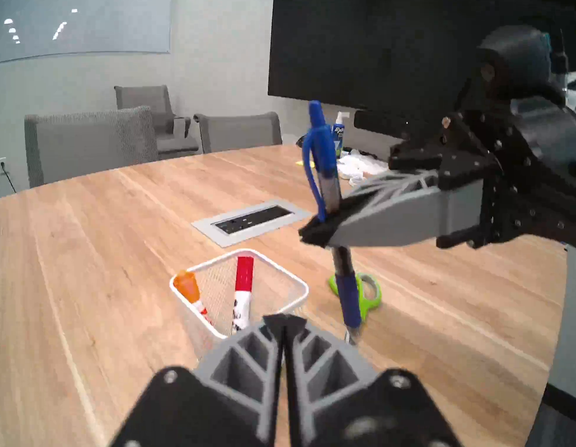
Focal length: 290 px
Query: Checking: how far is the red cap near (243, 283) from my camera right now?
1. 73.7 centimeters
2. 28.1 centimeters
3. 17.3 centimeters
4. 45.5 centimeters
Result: 2
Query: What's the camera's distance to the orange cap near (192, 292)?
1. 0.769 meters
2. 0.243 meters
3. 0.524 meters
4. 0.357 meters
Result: 2
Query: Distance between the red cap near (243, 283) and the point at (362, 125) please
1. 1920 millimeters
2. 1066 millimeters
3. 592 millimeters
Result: 2
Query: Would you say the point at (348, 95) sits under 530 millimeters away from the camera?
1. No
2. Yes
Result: 1
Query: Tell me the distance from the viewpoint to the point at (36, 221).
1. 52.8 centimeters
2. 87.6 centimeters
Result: 1
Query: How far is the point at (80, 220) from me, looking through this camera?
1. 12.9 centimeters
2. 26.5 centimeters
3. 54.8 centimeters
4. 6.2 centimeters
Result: 3
